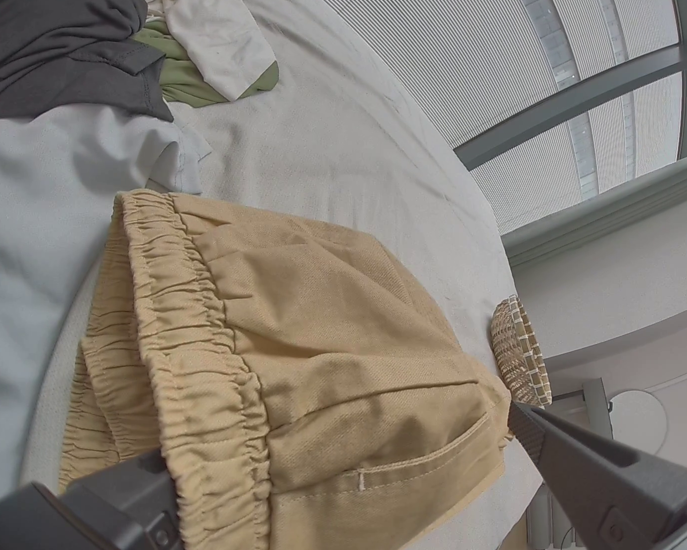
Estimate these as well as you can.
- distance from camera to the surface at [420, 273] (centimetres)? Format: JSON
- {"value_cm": 36.7}
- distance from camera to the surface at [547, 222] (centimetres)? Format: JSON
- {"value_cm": 136.8}
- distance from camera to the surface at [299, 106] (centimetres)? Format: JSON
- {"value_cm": 30.1}
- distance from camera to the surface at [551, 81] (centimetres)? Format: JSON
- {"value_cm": 82.9}
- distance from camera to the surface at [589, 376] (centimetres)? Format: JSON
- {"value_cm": 149.1}
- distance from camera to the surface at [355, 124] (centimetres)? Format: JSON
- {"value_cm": 39.3}
